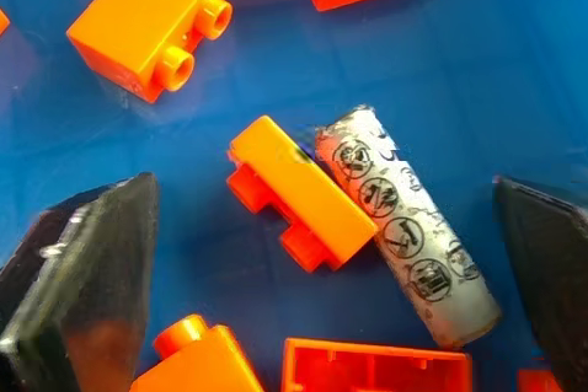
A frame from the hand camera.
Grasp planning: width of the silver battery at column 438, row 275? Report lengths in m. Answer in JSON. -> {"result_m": 0.013}
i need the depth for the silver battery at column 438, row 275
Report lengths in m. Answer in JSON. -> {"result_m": 0.091}
